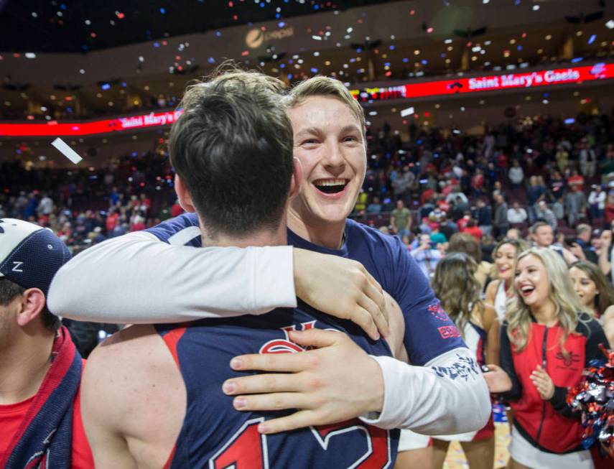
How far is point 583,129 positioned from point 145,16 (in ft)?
52.4

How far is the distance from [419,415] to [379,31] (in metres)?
18.8

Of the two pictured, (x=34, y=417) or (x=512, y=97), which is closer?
(x=34, y=417)

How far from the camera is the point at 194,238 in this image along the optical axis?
113 centimetres

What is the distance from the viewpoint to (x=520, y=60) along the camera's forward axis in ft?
61.7

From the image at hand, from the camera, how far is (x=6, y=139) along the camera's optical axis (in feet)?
67.1

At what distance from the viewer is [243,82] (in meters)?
0.99

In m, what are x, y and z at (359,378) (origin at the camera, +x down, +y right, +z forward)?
(0.27, 0.10, 0.92)

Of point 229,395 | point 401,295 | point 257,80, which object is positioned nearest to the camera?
point 229,395

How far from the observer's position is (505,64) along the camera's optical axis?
62.1ft

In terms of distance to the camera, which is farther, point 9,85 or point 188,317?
point 9,85

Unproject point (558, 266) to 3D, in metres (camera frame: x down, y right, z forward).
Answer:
(0.19, 1.44, 2.84)

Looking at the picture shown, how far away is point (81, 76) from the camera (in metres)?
20.5

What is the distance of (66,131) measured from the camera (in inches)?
803

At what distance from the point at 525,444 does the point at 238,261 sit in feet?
8.00

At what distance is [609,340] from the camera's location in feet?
8.98

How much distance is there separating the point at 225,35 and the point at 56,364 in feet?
64.1

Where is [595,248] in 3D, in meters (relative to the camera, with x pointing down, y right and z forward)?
(0.18, 3.58, 6.13)

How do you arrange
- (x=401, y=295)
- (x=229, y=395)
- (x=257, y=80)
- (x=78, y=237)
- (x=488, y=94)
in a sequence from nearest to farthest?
(x=229, y=395) → (x=257, y=80) → (x=401, y=295) → (x=78, y=237) → (x=488, y=94)

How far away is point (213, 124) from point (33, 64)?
23.2 metres

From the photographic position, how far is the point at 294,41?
18.3 meters

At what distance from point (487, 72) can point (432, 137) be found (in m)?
3.15

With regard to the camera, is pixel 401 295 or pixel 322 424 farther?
pixel 401 295
